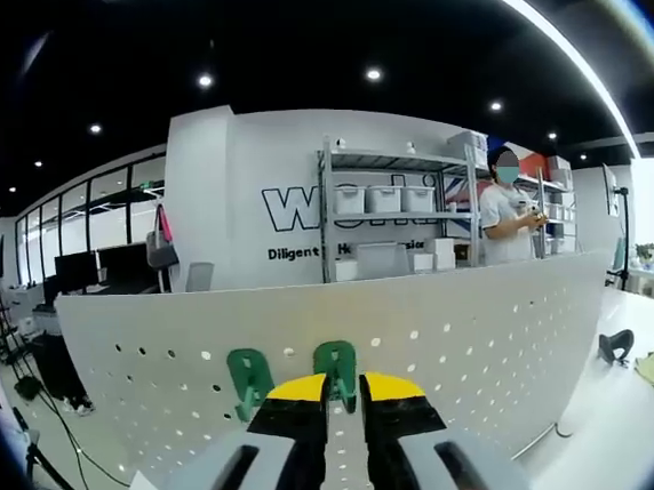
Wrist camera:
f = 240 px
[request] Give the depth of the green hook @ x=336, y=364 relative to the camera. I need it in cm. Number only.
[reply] 13.0
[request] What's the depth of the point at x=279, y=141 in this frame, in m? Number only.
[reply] 2.448
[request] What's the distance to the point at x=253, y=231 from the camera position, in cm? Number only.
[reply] 247.4
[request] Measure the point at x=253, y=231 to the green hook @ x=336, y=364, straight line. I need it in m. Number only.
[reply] 2.482
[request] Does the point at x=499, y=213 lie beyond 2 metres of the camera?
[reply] no
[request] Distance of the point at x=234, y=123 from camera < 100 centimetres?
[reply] no
